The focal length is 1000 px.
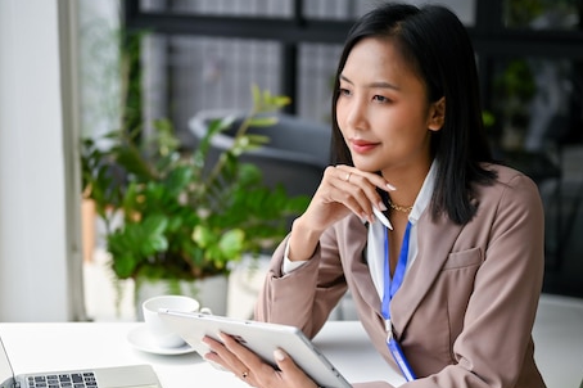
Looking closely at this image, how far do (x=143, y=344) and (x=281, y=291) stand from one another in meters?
0.30

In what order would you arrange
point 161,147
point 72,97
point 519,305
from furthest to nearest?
point 161,147, point 72,97, point 519,305

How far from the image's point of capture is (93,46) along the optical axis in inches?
188

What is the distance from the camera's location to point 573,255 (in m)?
4.60

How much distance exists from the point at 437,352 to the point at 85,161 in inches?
80.2

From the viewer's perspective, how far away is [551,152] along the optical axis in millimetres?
4602

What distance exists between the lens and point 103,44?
189 inches

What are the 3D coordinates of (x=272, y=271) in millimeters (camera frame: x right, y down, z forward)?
(-38, 158, 2042)

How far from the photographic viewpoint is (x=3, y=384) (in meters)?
1.67

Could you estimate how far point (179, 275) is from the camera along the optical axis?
3.66 metres

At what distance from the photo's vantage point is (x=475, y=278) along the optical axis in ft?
6.06

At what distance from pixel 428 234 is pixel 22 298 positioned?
1997mm

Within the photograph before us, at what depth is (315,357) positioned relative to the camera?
1587 mm

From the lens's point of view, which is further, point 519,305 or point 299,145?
point 299,145

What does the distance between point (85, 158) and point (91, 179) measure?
82mm

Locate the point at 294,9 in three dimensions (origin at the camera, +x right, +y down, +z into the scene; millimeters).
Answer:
(15, -899, 4924)

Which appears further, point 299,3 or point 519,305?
point 299,3

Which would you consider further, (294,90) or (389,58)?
(294,90)

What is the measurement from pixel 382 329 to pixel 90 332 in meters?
0.59

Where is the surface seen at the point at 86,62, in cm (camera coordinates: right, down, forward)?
(-98, -63, 478)

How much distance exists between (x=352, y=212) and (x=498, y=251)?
33cm

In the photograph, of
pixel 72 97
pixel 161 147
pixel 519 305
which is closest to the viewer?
pixel 519 305

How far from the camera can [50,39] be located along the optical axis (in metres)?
3.30
